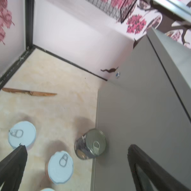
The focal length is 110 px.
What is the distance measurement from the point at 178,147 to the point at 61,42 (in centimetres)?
61.1

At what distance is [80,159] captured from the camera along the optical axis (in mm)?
392

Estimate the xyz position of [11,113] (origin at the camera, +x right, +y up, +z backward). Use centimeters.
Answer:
(-30.4, -6.0, -34.1)

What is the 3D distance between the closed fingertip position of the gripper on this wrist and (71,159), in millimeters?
269

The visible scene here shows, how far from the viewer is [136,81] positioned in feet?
1.157

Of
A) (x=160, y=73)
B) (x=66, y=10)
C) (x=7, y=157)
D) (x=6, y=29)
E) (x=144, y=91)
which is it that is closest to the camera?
(x=7, y=157)

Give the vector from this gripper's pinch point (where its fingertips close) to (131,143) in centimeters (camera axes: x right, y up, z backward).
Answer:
(10.3, -6.4, -19.6)

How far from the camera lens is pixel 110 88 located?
1.630 feet

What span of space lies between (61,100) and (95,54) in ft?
1.078

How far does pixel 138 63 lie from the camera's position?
1.209 ft

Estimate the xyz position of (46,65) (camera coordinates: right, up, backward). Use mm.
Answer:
(-264, 153, -528)

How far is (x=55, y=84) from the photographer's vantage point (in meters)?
0.497

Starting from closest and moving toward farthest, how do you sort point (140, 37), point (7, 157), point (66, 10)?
1. point (7, 157)
2. point (66, 10)
3. point (140, 37)

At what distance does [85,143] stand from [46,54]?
498 millimetres

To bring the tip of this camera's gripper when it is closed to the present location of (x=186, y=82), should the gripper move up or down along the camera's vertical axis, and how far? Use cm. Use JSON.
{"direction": "up", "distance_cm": 6.8}

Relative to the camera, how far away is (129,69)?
1.343ft

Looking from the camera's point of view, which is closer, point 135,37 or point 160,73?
point 160,73

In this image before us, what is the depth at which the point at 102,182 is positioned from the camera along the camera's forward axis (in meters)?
0.337

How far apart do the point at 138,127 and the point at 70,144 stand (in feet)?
0.808

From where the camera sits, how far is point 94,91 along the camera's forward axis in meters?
0.597

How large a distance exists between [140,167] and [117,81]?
1.303ft

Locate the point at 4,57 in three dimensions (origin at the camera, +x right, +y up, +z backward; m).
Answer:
(-0.415, 0.162, -0.418)

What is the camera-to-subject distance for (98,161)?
1.272 feet

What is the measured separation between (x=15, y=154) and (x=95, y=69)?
0.661 m

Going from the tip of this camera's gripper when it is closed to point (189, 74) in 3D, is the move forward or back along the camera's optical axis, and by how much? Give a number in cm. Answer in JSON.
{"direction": "forward", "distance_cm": 15.0}

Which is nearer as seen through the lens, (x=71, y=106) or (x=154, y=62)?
(x=154, y=62)

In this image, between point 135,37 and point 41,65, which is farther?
point 135,37
